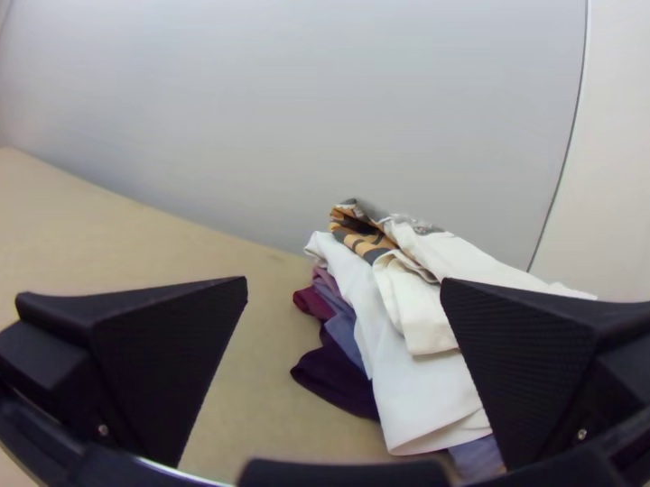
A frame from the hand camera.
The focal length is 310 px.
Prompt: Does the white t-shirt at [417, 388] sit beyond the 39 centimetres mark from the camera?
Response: no

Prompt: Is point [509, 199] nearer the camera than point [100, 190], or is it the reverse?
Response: point [100, 190]

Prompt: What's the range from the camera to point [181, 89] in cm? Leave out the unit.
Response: 53.3

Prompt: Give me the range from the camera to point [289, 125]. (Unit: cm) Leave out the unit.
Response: 56.0

